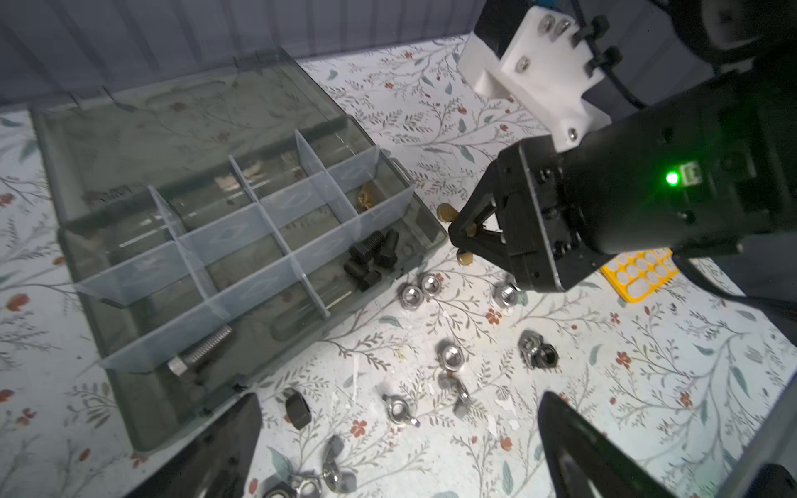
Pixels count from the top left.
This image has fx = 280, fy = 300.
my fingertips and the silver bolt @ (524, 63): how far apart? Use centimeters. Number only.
16.7
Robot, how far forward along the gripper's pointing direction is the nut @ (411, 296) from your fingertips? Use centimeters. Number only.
19.8
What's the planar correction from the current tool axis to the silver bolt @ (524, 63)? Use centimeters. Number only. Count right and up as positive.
6.9, 10.4
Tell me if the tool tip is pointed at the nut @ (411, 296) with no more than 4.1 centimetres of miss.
no
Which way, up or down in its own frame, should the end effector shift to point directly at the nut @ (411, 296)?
down
